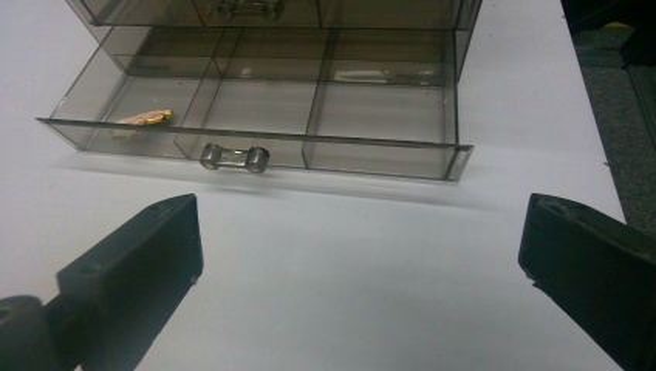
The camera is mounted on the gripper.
The spot at pixel (601, 257) sits 2.6 in from the camera.
The spot at pixel (36, 280) is at a depth of 6.6 in.
Of the spot at pixel (283, 289) and the open drawer located at (256, 116), the more remote from the camera is the open drawer located at (256, 116).
From the lens, the spot at pixel (466, 159) is about 6.1 in away.
Measured in 3D, the distance from the spot at pixel (283, 289) to the open drawer located at (256, 116) is 4.3 in.
The distance from the camera to the spot at pixel (447, 331) is 5.4 in.
